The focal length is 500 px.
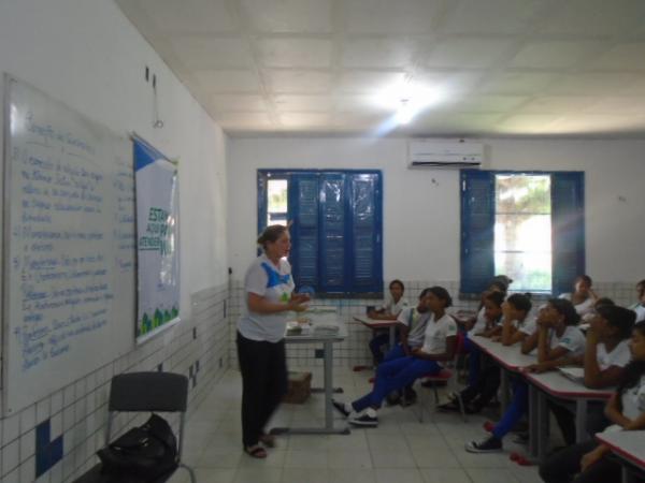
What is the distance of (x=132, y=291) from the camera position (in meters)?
2.89

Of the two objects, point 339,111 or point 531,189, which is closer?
point 339,111

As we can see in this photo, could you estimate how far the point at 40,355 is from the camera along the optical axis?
6.40 feet

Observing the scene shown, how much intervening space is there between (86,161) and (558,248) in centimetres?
555

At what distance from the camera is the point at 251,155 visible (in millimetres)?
6121

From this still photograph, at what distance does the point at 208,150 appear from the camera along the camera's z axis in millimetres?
5016

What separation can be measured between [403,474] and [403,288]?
2984mm

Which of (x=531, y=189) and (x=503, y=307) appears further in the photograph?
(x=531, y=189)

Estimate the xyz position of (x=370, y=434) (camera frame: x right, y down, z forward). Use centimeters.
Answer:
(37, 148, 384)

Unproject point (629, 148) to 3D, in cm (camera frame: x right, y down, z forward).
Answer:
(382, -116, 623)

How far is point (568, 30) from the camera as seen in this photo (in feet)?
10.2

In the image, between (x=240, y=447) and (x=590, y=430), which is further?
(x=240, y=447)

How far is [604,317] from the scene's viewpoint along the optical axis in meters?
2.81

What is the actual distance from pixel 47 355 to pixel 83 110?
1.14 metres

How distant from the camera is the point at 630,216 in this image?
6.21 metres

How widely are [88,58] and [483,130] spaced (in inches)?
176

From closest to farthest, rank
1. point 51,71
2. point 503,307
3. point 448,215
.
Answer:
point 51,71
point 503,307
point 448,215

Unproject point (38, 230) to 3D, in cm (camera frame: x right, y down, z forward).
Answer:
(-110, -4, 194)

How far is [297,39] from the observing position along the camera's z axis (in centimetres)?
324

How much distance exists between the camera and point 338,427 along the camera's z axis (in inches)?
155

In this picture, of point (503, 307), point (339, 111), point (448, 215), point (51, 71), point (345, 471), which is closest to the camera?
point (51, 71)

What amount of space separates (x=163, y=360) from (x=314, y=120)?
296cm

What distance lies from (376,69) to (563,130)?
3.07m
